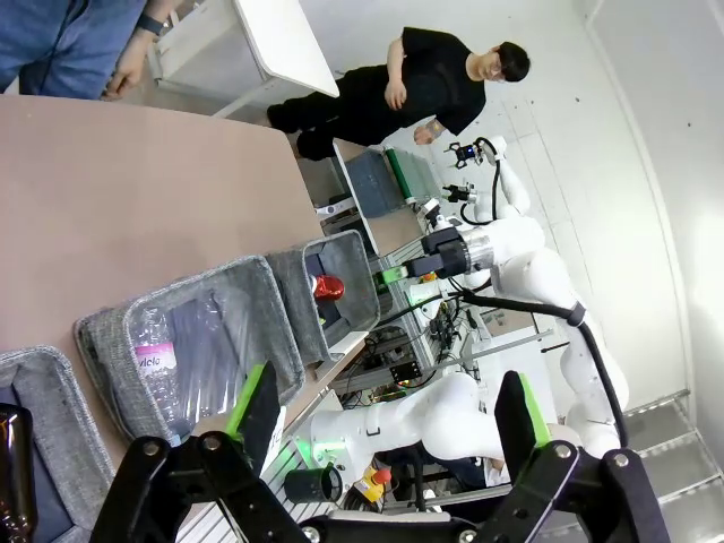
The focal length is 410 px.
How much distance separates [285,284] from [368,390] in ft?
6.035

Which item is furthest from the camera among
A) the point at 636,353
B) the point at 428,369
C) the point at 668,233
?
the point at 636,353

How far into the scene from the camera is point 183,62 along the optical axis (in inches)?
71.80

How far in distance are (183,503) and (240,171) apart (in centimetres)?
77.6

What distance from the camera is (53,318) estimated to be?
0.369 meters

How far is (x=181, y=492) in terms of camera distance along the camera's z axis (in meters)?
0.093

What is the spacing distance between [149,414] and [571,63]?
3562 millimetres

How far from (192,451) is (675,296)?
12.902 ft

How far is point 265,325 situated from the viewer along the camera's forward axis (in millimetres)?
627

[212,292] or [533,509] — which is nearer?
[533,509]

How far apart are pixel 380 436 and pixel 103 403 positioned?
0.630 metres

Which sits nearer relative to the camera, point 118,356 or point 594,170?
point 118,356

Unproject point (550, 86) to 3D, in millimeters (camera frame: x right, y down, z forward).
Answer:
(1517, -1538, 2821)

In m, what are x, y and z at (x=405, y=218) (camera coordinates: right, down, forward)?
(0.265, -0.357, 2.473)

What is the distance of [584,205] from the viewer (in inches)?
117.28

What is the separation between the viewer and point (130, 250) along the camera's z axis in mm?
501

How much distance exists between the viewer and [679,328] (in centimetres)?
290.3

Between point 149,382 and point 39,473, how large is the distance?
0.194 metres

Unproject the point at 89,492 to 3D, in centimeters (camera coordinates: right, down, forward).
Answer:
(-27.7, 21.9, 31.1)

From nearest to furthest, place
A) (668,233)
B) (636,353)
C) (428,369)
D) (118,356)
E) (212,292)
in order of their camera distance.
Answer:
(118,356)
(212,292)
(428,369)
(668,233)
(636,353)

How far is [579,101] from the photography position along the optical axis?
2.780 meters

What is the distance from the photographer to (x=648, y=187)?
9.021 ft

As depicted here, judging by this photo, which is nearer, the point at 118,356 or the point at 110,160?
the point at 118,356
